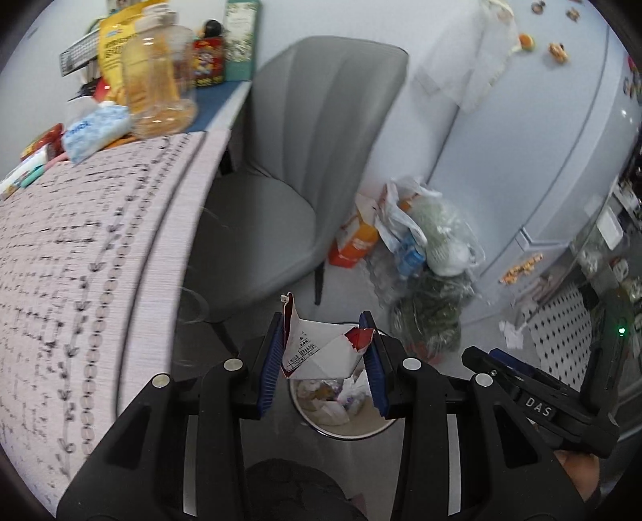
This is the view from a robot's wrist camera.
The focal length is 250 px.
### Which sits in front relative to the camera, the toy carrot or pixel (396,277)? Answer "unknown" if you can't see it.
unknown

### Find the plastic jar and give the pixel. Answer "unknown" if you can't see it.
(156,80)

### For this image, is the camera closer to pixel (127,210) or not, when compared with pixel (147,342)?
No.

